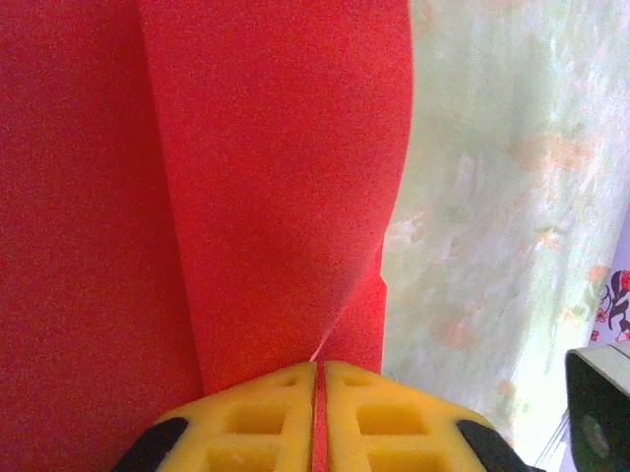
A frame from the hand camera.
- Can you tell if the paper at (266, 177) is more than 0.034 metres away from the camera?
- Yes.
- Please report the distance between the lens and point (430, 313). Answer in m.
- 0.140 metres.
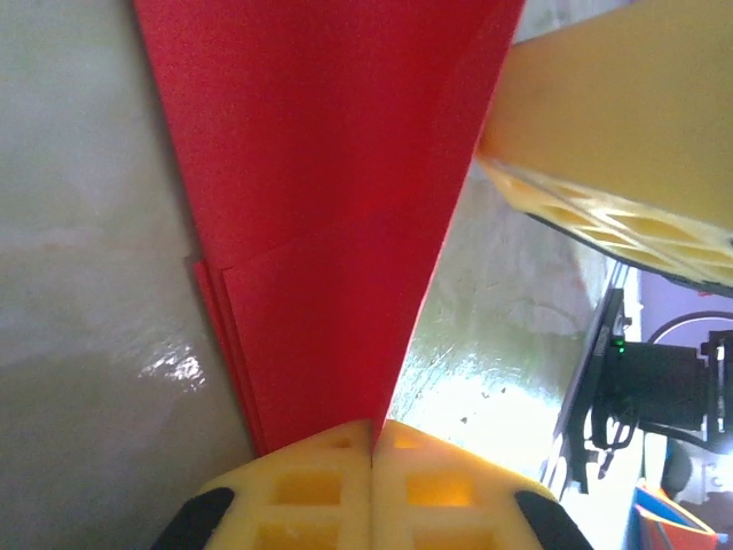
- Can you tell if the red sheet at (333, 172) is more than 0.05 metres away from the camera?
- Yes.
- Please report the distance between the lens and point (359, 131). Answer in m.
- 0.097 metres.
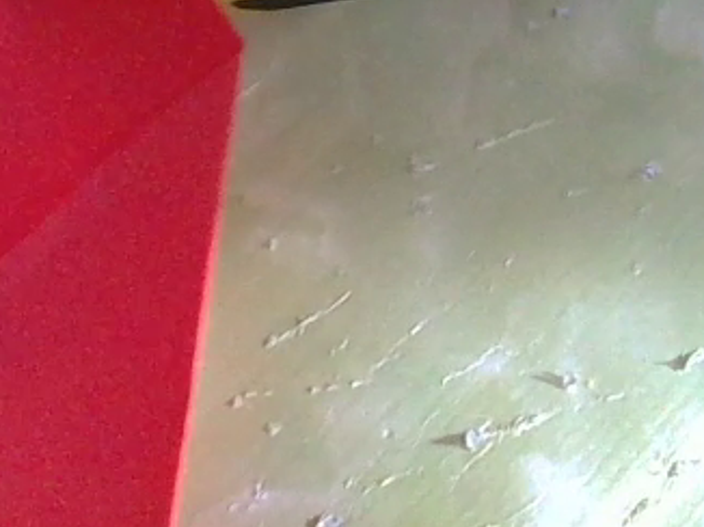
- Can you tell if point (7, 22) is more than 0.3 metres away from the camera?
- No.
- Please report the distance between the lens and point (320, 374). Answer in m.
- 0.137 metres.
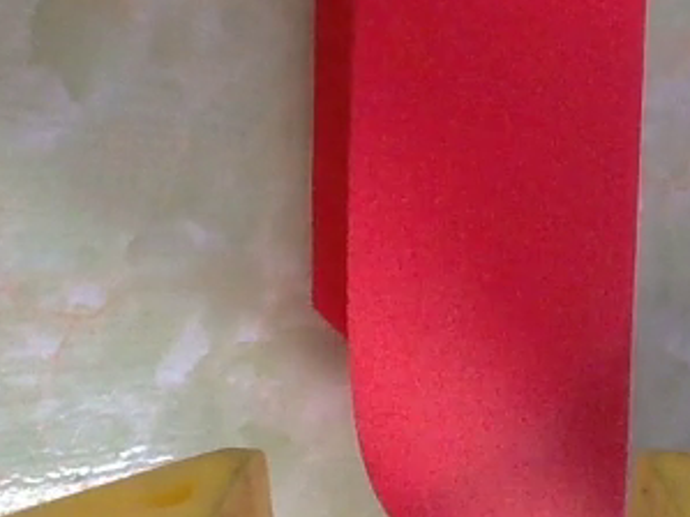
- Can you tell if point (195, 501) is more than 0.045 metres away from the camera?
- Yes.
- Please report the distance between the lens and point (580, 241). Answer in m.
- 0.211 metres.
